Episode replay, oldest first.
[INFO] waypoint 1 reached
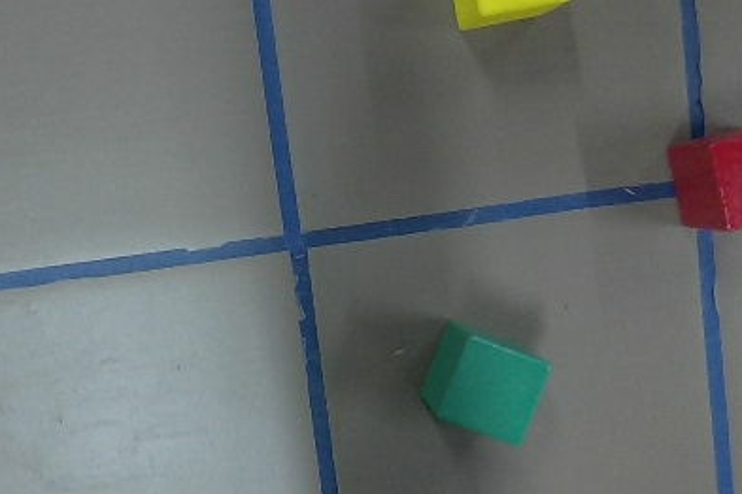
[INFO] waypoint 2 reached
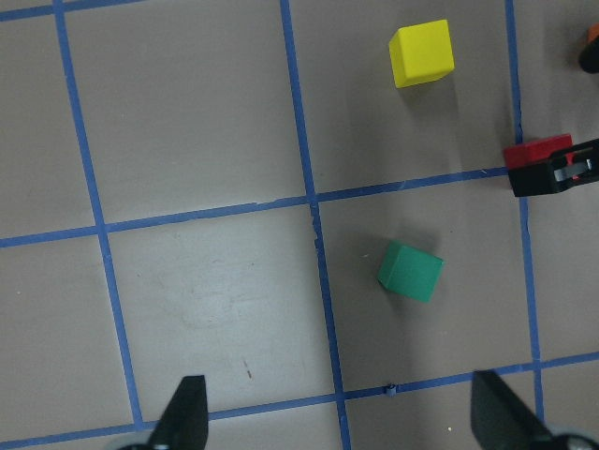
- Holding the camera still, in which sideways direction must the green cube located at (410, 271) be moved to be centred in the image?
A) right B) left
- B)
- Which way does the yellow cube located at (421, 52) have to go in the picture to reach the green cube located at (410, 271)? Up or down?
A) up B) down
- B)
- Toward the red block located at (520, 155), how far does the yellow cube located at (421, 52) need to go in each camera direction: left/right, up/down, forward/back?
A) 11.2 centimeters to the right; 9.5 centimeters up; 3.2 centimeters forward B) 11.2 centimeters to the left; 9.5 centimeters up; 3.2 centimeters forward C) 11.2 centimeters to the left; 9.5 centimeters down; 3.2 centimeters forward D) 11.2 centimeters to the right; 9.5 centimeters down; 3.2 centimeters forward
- D)
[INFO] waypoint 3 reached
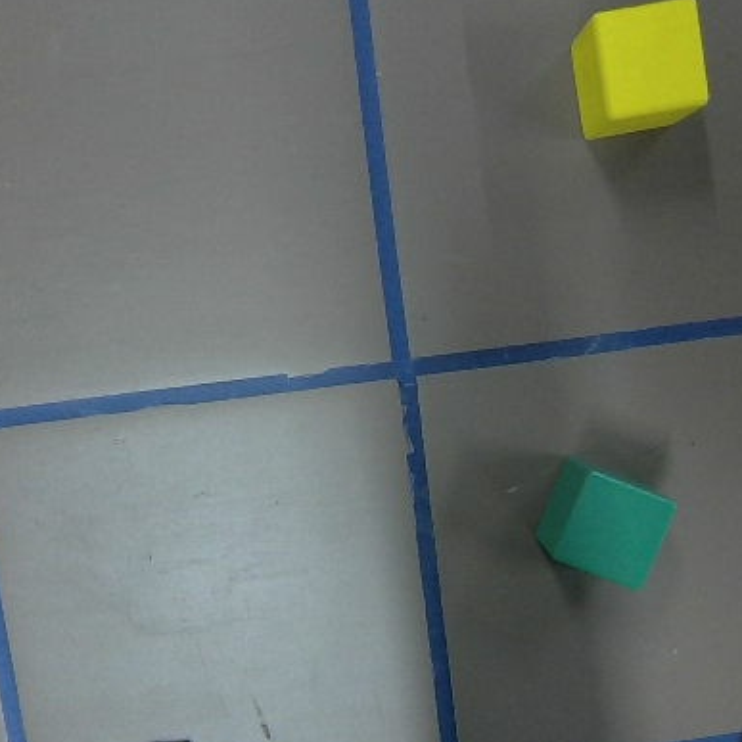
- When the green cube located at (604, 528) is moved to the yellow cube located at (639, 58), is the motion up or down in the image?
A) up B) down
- A)
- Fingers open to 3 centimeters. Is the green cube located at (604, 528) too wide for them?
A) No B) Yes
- B)
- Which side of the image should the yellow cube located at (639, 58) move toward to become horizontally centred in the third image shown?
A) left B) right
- A)
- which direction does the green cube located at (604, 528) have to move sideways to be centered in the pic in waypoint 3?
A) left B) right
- A)
